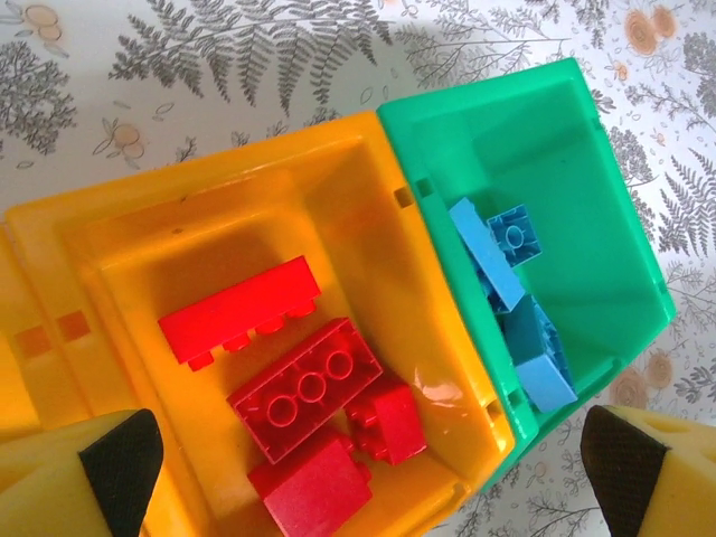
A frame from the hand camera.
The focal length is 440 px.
sensor-to-point at [313, 238] distance: 0.225 m
sensor-to-point at [385, 341] distance: 0.206 m
sensor-to-point at [257, 265] distance: 0.212 m
sensor-to-orange container at [201, 170] distance: 0.132 m
sensor-to-point at [379, 199] distance: 0.167 m
sensor-to-point at [225, 122] distance: 0.217 m
